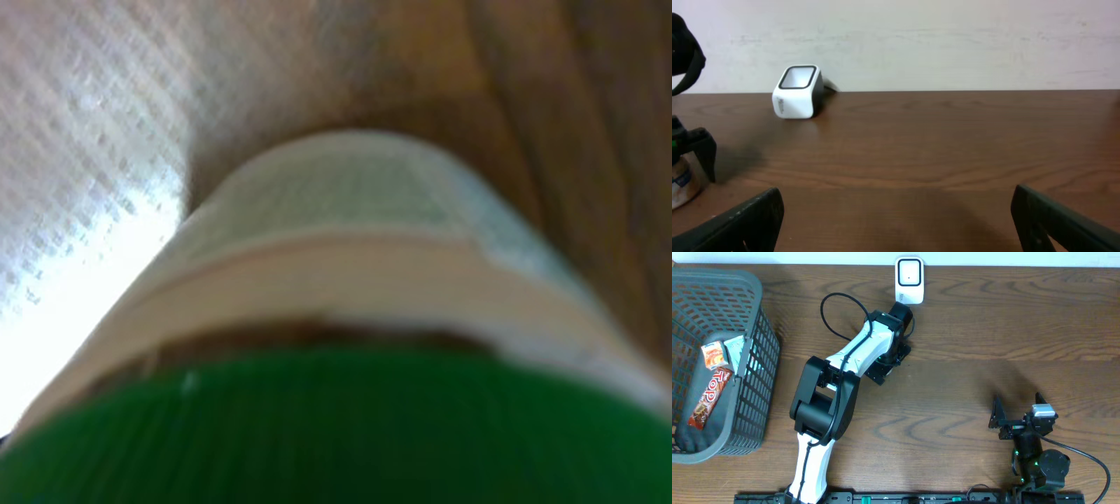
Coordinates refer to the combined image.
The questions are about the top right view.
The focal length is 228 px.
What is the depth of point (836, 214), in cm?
28.1
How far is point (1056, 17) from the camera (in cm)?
49.1
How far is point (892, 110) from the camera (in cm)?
50.6
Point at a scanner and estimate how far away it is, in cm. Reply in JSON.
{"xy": [798, 91], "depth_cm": 46.3}
